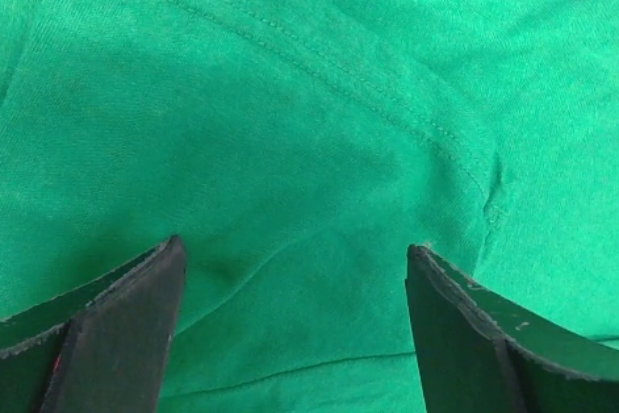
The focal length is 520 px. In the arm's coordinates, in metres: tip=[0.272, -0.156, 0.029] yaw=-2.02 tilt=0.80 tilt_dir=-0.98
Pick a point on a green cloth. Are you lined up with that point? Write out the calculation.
Green cloth: pixel (310, 76)
Where the gripper would land, going straight down: (269, 237)
Error right in the image ≈ 0.013 m
Error up in the image ≈ 0.051 m
Image right, in the arm's axes = (cos(yaw), sin(yaw)) = (cos(-2.02), sin(-2.02)) = (-0.434, -0.901)
Image up, in the arm's axes = (-sin(yaw), cos(yaw)) = (0.901, -0.434)
Move = error right × image right + error up × image up = 0.013 × (-0.434, -0.901) + 0.051 × (0.901, -0.434) = (0.040, -0.034) m
New position = tip + move = (0.272, -0.156) + (0.040, -0.034) = (0.312, -0.190) m
Length of the move = √(0.040² + (-0.034)²) = 0.052 m
Lined up (within 0.02 m)? 0.052 ≥ 0.02, so no
